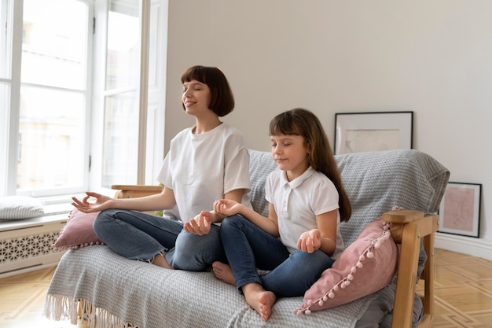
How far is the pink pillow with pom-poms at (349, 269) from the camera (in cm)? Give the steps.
Opposite edges: (383, 220), (296, 314)
True size ≈ 33.6 cm
Size in pixels = √((383 - 296)² + (314 - 220)²) = 128 px
Focal length ≈ 420 px
Distance from the camera = focal length · true size / size in pixels = 420 · 33.6 / 128 = 110.2 cm
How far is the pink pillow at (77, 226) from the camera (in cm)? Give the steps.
Opposite edges: (53, 243), (102, 243)
True size ≈ 19.1 cm
Size in pixels = 102 - 53 = 49 px
Distance from the camera = focal length · true size / size in pixels = 420 · 19.1 / 49 = 163.7 cm
